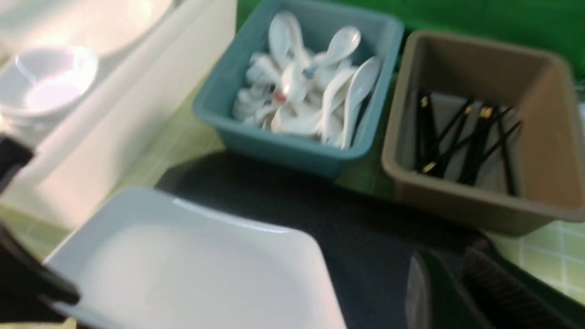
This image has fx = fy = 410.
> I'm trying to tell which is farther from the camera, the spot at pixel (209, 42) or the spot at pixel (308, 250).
The spot at pixel (209, 42)
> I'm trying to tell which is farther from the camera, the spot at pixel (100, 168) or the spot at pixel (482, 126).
The spot at pixel (482, 126)
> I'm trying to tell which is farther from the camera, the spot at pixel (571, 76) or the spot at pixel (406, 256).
The spot at pixel (571, 76)
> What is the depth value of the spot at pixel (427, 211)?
531 millimetres
